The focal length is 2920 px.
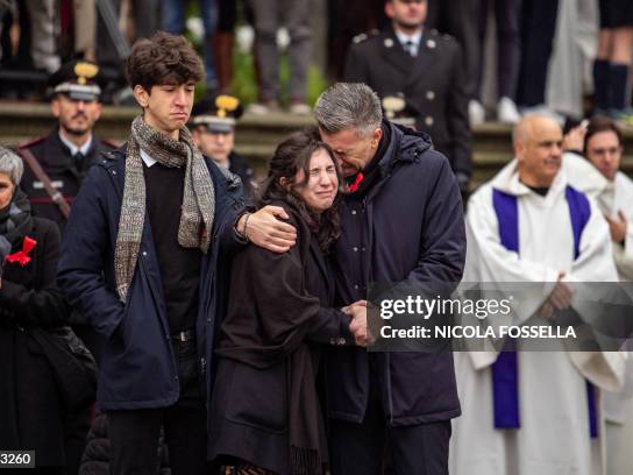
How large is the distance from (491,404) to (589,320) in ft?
2.43

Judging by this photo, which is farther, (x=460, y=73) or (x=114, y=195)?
(x=460, y=73)

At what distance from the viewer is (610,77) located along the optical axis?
2281 cm

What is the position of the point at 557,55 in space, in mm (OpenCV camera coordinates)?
(1976, -1491, 23947)

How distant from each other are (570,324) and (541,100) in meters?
8.22

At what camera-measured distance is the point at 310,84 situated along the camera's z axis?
24625mm

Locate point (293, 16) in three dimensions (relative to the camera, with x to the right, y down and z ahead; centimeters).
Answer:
(-16, -159, 2108)

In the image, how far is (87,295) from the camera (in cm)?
1089

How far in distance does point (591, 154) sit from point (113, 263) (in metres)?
6.67

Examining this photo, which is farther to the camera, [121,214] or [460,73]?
[460,73]

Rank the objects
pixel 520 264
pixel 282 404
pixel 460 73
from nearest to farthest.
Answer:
pixel 282 404 < pixel 520 264 < pixel 460 73

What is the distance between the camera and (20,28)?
67.3ft

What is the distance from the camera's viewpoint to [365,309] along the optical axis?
11228mm

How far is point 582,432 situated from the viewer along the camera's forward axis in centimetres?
1484

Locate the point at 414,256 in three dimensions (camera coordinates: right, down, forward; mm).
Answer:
(388, 76, 11541)

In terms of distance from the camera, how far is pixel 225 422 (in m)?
10.6

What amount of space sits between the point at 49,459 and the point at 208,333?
1964 millimetres

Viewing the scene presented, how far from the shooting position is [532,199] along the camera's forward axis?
50.2 feet

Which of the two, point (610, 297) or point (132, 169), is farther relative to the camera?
point (610, 297)

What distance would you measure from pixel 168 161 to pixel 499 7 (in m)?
11.6

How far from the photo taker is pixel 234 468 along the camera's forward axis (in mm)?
10717

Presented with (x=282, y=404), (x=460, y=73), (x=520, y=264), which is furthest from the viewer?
(x=460, y=73)

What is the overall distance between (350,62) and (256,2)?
110 inches
